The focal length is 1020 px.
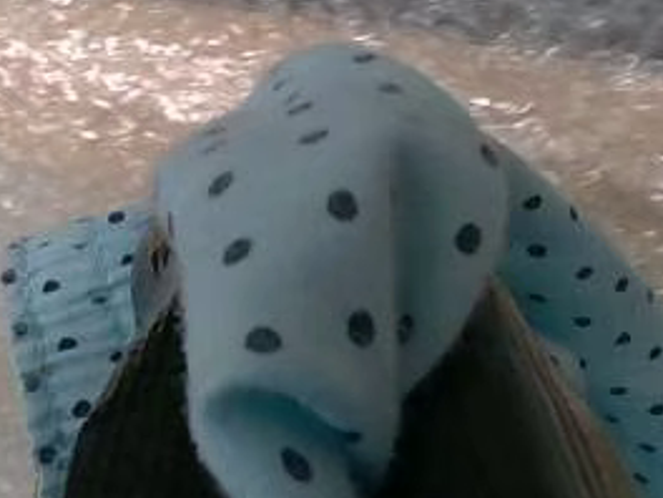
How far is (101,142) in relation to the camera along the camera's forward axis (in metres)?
0.27

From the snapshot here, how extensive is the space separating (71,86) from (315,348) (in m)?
0.23

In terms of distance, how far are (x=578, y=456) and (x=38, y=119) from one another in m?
0.24

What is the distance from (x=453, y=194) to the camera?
0.07m

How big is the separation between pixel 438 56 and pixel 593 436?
0.17 m

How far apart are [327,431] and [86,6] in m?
0.23

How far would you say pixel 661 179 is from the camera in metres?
0.22

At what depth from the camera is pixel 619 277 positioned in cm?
10.7

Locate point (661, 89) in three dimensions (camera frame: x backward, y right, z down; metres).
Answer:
(-0.219, 0.068, -0.034)

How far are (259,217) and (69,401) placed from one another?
0.158ft

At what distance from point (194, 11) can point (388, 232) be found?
204 mm

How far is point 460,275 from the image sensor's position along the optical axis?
68 mm

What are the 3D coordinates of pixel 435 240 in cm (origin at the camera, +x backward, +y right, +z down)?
(-6.7, 0.6, -0.1)

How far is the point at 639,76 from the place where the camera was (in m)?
0.22

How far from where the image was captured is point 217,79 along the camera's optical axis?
0.830ft

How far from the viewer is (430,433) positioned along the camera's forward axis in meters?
0.06

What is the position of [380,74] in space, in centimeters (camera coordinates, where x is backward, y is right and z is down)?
(-7.7, 0.4, -1.3)

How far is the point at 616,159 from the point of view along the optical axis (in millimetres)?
222
